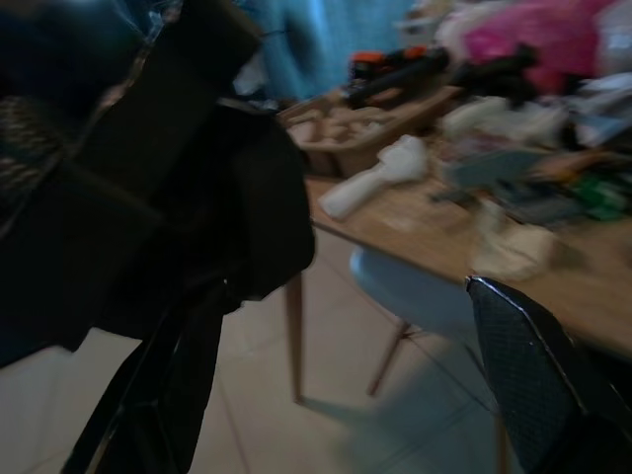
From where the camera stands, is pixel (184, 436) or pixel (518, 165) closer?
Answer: pixel (184, 436)
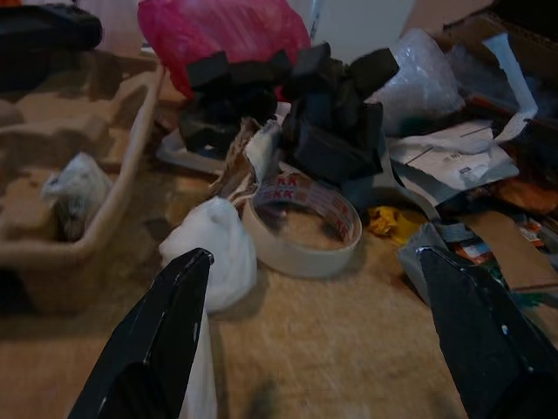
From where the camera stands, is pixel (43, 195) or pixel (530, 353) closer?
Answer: pixel (530, 353)
